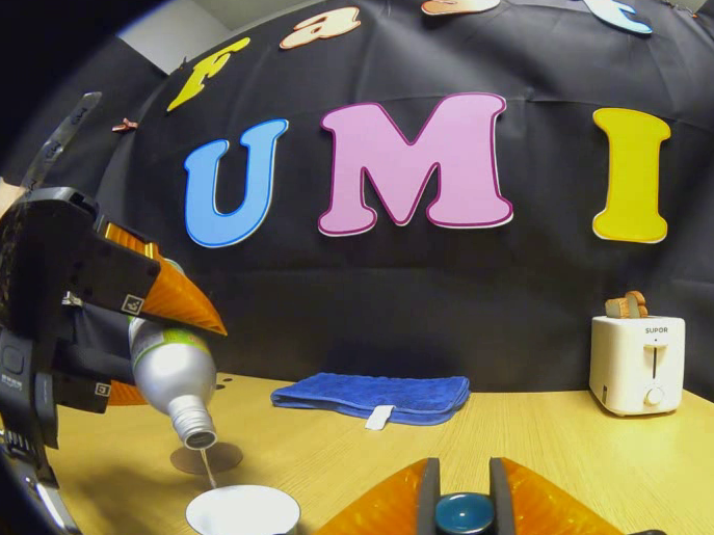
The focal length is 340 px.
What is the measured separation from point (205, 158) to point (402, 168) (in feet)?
1.90

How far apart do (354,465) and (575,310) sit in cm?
51.5

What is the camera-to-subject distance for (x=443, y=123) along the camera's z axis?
0.62 meters

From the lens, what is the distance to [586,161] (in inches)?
19.91

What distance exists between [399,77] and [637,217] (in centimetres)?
62.0

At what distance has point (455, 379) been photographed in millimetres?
636

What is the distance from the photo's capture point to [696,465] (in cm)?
14.2

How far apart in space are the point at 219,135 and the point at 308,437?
2.862 feet

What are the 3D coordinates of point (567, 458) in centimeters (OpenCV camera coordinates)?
(22.7, 24.8, 26.2)

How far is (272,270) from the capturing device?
0.78 meters

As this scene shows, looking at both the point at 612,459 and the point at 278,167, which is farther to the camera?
the point at 278,167

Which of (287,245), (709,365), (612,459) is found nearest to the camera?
(612,459)

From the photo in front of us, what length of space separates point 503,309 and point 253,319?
59.6 centimetres

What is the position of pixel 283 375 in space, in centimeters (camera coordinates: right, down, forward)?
(-20.2, 29.7, 80.0)

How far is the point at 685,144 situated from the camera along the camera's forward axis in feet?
1.28

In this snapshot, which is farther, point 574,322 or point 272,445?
point 574,322

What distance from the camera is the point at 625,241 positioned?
18.98 inches

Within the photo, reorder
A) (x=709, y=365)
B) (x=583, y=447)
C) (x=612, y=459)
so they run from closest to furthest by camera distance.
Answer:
(x=612, y=459)
(x=583, y=447)
(x=709, y=365)

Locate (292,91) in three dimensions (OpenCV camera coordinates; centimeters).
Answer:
(-20.8, -51.6, 75.1)

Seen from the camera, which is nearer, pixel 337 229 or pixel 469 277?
pixel 469 277

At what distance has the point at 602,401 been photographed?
39.4 cm

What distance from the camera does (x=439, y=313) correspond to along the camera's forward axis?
647 millimetres

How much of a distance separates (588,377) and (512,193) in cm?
46.3
